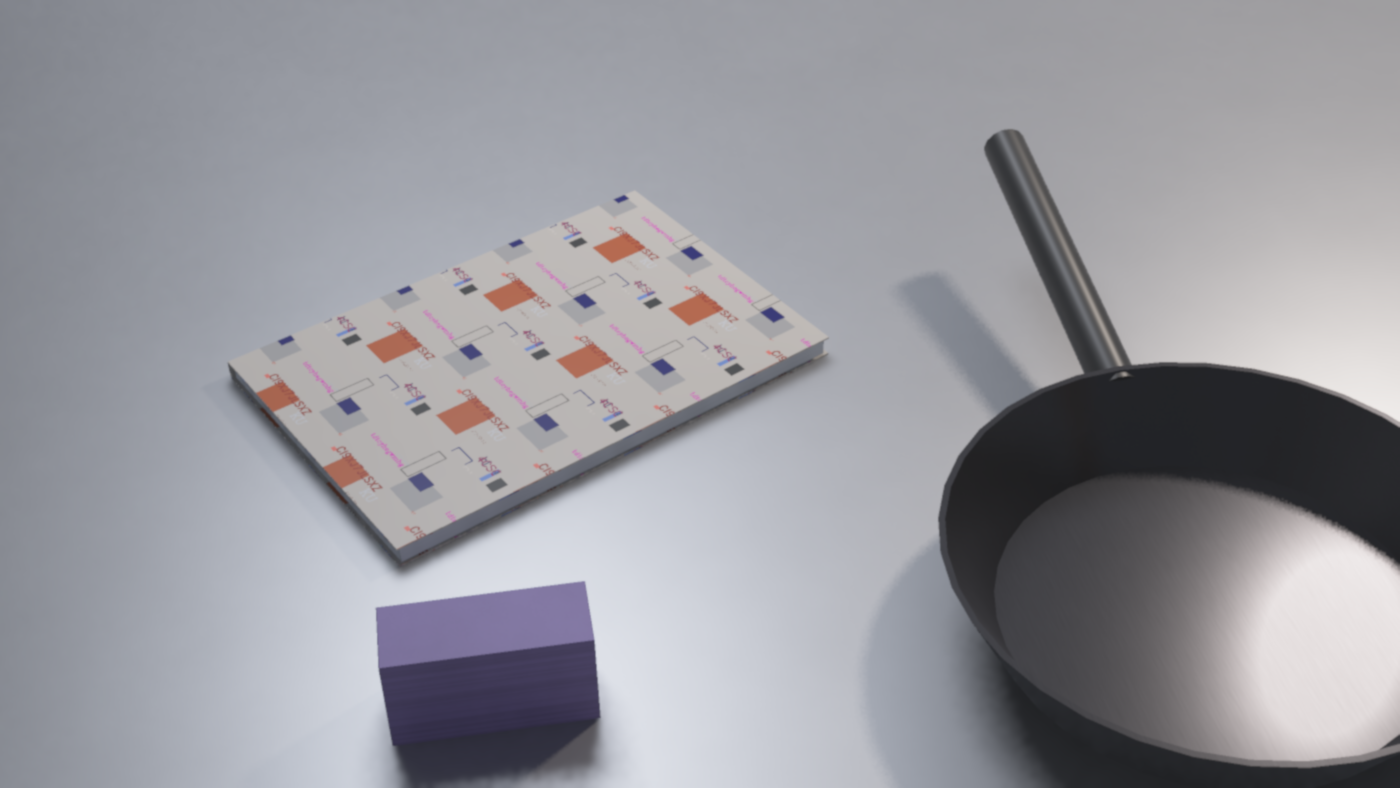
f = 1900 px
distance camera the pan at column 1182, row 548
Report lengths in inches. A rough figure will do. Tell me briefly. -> I'd say 33 in.
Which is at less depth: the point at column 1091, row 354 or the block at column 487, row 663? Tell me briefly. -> The block at column 487, row 663 is closer.
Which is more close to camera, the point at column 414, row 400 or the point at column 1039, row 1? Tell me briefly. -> That's the point at column 414, row 400.
